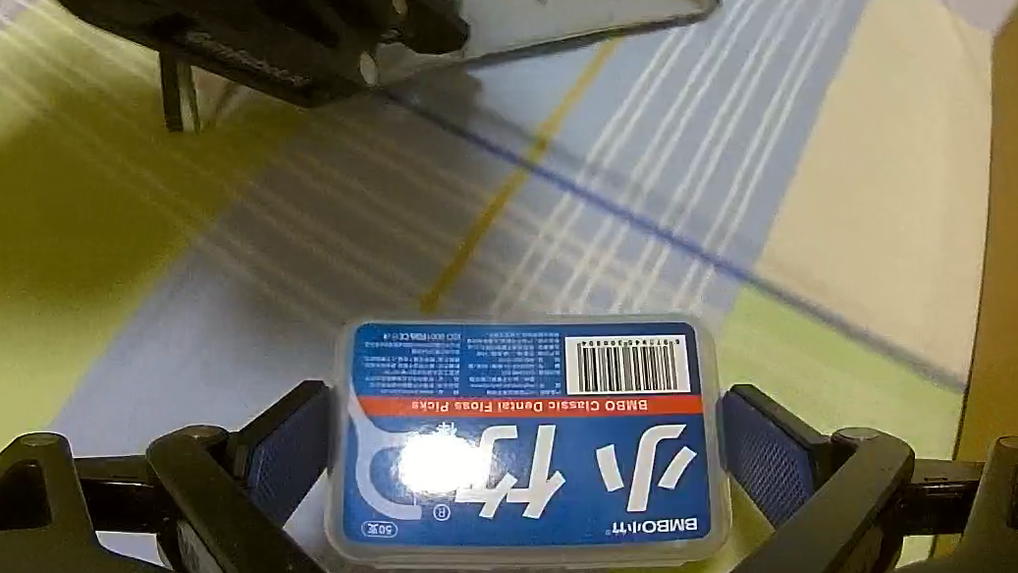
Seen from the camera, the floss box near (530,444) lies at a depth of 12.8 centimetres.
